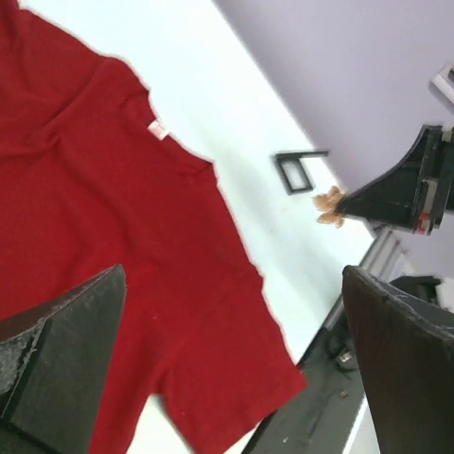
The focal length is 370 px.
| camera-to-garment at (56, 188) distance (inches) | 15.4 |
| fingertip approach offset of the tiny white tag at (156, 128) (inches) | 13.9 |
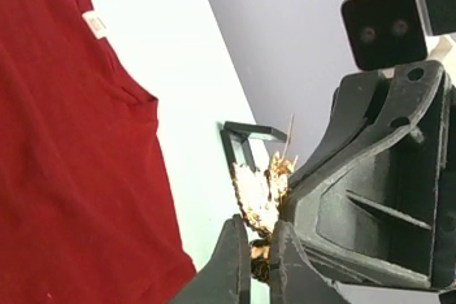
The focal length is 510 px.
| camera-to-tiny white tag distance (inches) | 18.2 |
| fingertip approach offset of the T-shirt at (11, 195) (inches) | 4.4 |
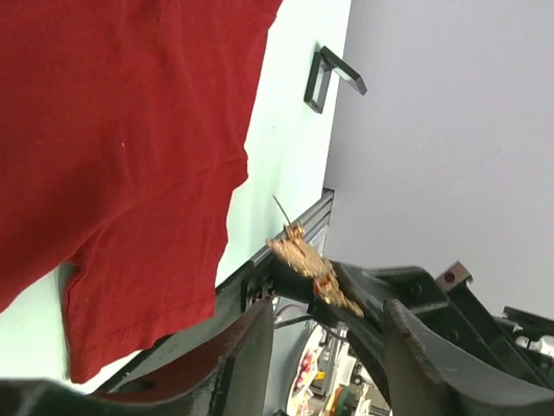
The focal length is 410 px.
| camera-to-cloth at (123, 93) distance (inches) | 9.9 |
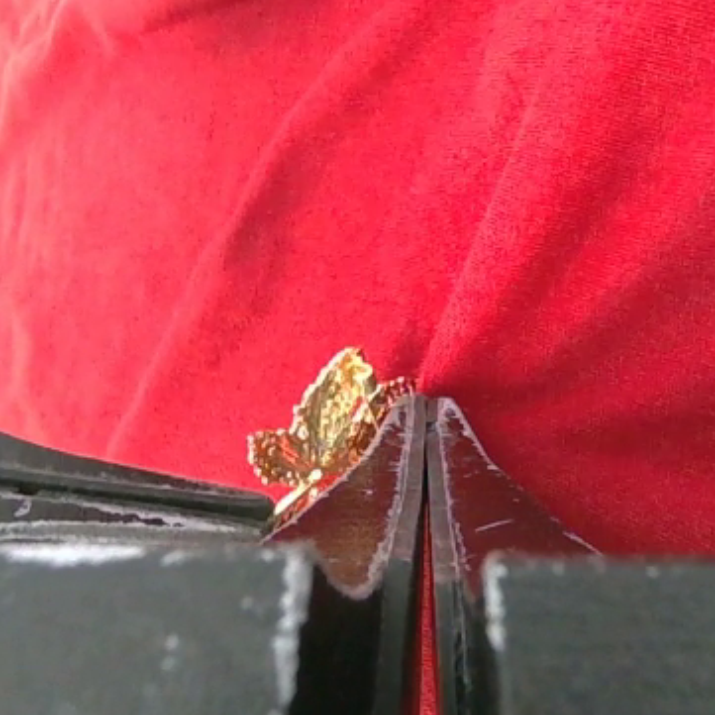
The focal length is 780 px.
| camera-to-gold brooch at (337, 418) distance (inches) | 5.6 |
